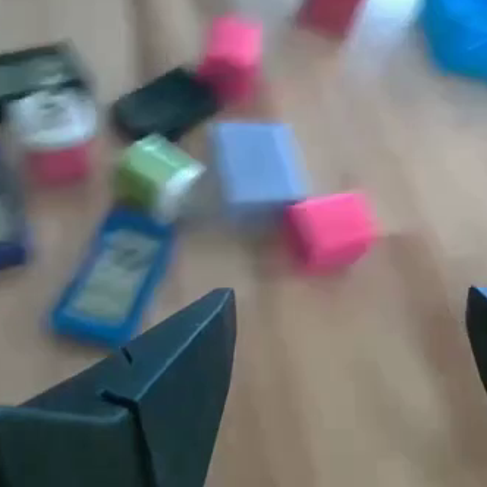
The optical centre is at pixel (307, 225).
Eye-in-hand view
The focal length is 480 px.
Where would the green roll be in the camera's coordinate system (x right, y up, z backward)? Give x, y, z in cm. -7.8, 2.5, -23.5
